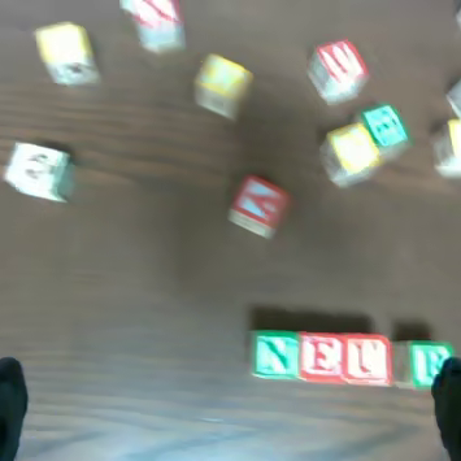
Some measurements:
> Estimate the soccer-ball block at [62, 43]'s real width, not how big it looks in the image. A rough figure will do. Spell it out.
thirty-six millimetres
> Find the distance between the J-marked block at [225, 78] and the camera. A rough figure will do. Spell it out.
three hundred twenty-three millimetres
